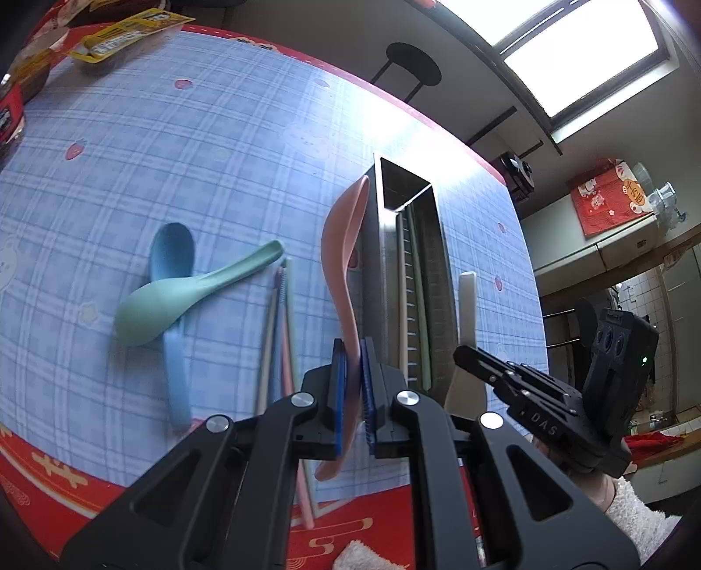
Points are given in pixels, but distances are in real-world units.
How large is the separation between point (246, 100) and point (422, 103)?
46.60 inches

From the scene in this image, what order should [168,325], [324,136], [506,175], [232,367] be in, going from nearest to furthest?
[168,325]
[232,367]
[324,136]
[506,175]

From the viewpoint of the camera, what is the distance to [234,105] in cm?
25.2

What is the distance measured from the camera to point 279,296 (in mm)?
215

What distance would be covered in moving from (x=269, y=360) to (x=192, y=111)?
10.96 inches

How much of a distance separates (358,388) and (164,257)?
160mm

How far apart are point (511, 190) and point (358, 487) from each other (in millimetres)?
1393

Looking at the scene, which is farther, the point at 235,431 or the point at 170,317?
the point at 170,317

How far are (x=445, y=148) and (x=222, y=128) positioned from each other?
0.436m

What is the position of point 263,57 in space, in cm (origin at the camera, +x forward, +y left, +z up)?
(31.0, 14.2, 36.5)

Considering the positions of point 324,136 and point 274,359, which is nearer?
point 274,359

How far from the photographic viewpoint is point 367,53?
2.805 feet

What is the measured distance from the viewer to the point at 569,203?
1.327m

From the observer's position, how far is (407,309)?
0.928 ft

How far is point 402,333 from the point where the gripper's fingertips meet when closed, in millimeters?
143

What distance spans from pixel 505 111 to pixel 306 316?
152.2 cm

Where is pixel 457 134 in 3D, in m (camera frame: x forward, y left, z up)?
(1.268, -0.601, 0.821)

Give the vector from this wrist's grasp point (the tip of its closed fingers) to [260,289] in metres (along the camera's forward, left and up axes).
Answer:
(0.079, 0.072, 0.028)

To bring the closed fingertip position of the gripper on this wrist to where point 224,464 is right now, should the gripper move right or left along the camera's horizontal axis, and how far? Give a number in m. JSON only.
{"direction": "left", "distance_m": 0.032}

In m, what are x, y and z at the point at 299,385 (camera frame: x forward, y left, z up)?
(0.197, 0.040, -0.081)

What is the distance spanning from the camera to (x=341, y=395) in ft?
0.273

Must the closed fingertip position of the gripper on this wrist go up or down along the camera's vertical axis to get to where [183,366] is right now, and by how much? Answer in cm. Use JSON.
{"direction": "down", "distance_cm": 2.0}

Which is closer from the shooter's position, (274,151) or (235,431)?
(235,431)

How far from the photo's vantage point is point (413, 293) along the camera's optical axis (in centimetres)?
29.5

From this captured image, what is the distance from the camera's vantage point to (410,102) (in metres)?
1.108

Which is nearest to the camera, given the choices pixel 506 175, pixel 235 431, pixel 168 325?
pixel 235 431

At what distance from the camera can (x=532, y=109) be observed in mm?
995
